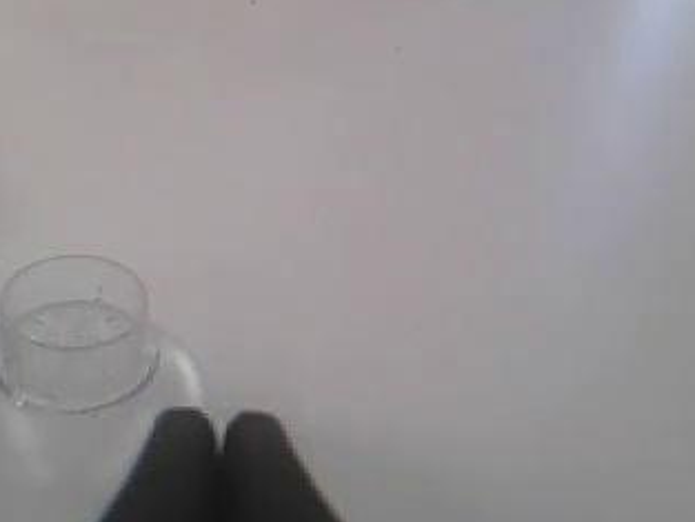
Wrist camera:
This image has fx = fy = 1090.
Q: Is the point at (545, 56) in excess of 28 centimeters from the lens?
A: Yes.
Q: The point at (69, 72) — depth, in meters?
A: It's about 0.524 meters away.
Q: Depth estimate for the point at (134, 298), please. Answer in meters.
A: I'd estimate 0.302 meters.
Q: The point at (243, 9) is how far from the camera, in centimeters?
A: The camera is 60.1 centimeters from the point at (243, 9).
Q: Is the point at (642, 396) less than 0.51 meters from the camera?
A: Yes.
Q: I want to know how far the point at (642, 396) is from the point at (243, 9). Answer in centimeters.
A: Roughly 32.0 centimeters in a straight line.
